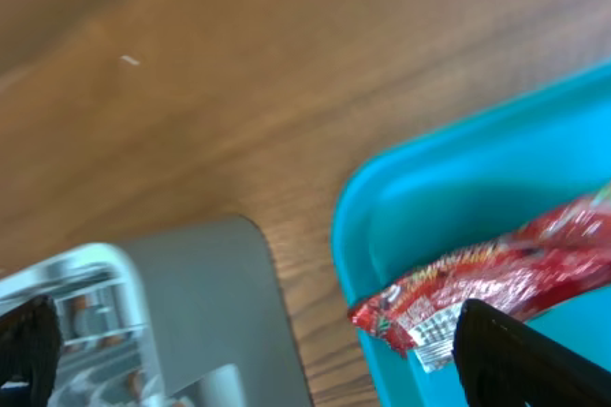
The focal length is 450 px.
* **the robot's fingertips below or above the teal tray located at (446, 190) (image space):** below
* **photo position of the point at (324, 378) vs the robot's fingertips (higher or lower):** lower
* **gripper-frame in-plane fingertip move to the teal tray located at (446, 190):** right by 9.4 cm, down by 3.5 cm
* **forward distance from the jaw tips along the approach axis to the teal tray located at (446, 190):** 12.3 cm
